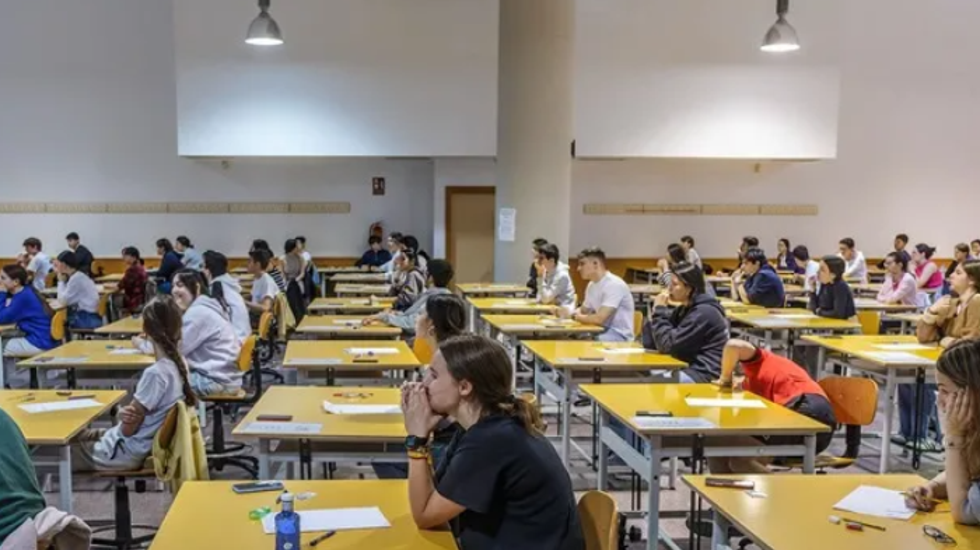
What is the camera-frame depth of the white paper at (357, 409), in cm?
470.7
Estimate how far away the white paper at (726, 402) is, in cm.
478.7
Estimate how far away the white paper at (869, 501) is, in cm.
313.3
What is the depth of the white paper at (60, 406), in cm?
480.5
